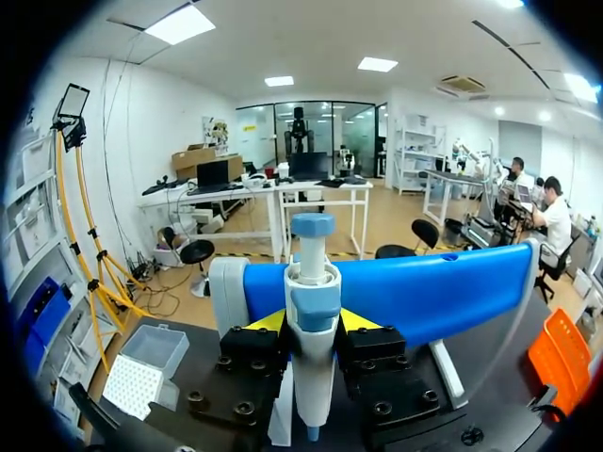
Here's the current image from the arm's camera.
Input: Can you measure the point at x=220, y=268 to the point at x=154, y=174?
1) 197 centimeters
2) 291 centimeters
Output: 2
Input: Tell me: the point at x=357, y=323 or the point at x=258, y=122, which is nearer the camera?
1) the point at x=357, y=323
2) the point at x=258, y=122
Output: 1
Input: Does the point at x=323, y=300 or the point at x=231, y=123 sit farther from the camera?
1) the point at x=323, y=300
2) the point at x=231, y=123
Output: 2
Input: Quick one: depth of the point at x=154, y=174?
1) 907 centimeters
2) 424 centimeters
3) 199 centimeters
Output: 3
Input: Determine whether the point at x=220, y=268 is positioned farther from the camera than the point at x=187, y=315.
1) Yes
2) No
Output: 2
